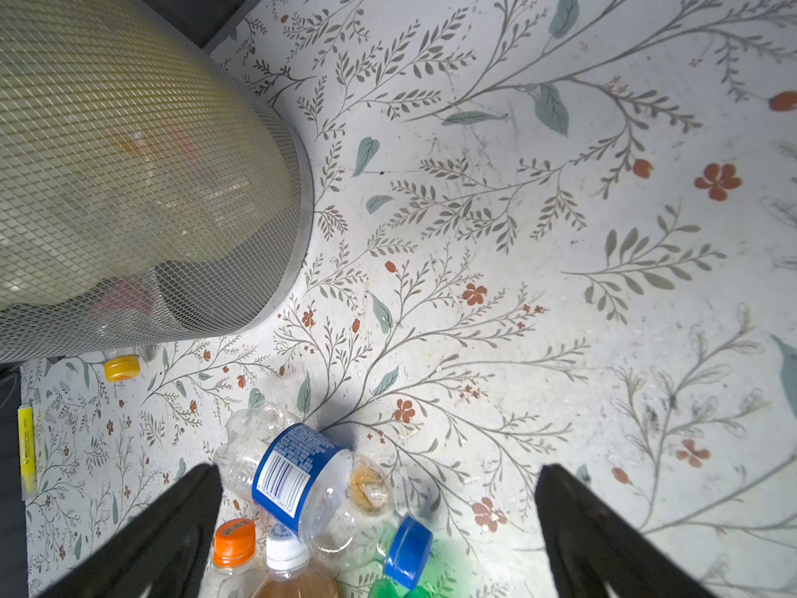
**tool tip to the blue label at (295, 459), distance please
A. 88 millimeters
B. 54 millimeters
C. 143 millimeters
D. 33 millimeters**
C

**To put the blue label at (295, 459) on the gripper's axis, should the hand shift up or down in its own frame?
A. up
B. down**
B

